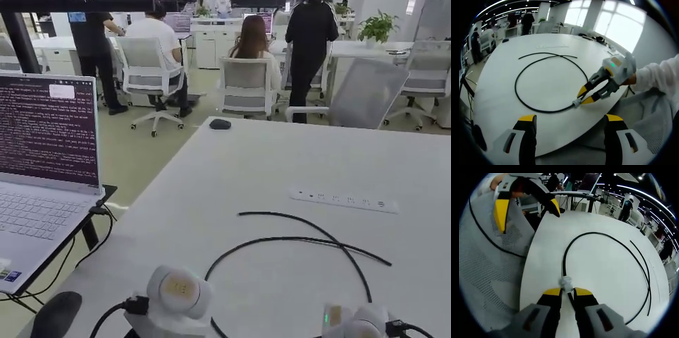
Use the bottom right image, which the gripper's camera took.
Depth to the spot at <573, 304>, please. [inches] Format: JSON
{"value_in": 4.5}
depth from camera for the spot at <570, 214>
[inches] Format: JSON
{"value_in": 15.2}
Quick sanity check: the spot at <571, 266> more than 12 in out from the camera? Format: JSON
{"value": false}
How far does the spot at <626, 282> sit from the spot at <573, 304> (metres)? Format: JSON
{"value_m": 0.159}
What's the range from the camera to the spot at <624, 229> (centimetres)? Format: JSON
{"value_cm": 37.5}
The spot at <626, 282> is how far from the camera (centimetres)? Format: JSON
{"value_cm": 14.6}
